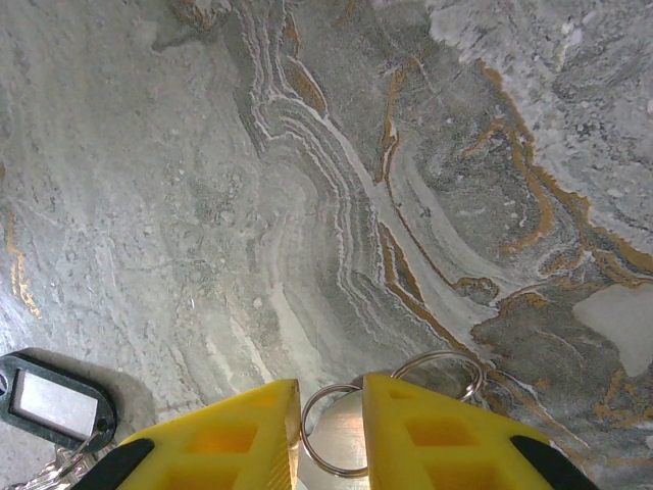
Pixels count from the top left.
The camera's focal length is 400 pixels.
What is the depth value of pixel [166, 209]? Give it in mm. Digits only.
110
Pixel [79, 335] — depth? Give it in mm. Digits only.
121
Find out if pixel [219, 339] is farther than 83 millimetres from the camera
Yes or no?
Yes
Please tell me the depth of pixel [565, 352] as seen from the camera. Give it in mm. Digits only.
94
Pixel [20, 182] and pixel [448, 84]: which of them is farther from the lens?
pixel [20, 182]
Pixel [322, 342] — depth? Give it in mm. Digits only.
106
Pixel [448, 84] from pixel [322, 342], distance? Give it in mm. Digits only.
71
